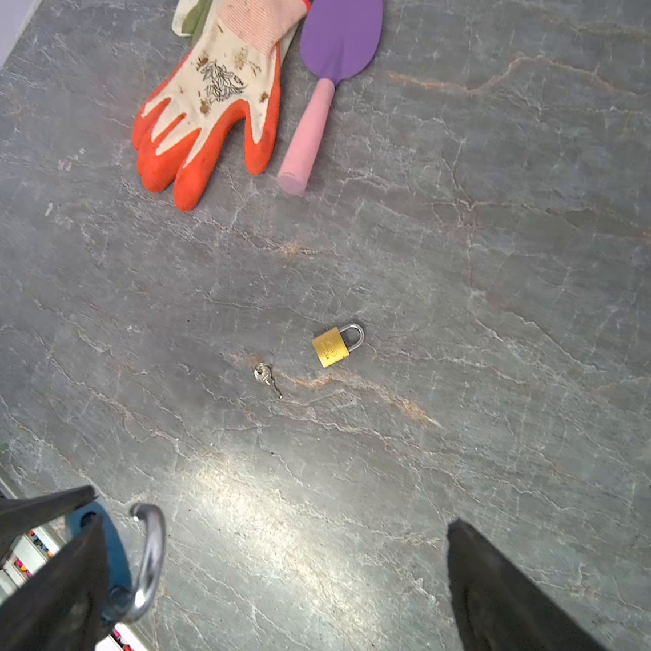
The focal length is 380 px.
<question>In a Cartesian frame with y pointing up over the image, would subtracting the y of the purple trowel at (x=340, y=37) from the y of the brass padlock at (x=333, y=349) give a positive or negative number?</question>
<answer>negative</answer>
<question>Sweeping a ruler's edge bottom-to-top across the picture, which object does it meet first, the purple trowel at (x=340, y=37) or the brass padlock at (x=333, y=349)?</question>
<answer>the brass padlock</answer>
